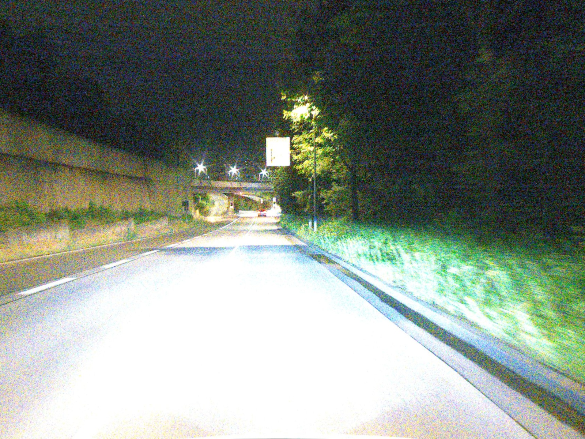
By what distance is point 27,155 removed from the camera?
2970cm

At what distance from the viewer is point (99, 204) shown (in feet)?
138

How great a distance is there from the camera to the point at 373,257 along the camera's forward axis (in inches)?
651

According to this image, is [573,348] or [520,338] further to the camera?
[520,338]

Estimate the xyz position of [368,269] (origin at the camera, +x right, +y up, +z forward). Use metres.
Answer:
(1.93, -1.21, 15.04)

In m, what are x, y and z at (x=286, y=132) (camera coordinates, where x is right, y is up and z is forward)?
(-0.53, 6.93, 49.08)

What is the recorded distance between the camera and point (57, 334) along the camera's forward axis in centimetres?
750

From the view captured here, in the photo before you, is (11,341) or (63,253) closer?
(11,341)

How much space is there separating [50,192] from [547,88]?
29504 mm

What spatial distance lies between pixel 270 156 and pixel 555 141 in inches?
1424

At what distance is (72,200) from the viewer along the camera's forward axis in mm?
36104

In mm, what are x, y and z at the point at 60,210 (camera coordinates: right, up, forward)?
(-11206, 435, 28227)

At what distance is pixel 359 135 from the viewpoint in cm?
1826

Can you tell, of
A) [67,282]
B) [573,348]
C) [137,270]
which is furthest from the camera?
[137,270]

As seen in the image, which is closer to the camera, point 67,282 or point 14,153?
point 67,282

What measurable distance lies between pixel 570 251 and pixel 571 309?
244cm

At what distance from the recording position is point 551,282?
915 centimetres

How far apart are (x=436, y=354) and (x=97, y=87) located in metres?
71.1

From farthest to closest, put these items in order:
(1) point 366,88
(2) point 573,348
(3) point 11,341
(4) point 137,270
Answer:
(1) point 366,88 → (4) point 137,270 → (3) point 11,341 → (2) point 573,348

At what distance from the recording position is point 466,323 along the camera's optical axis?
25.5 ft

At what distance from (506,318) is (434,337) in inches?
35.9

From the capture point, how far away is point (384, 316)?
9.23 metres

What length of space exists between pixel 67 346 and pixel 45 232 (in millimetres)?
20157
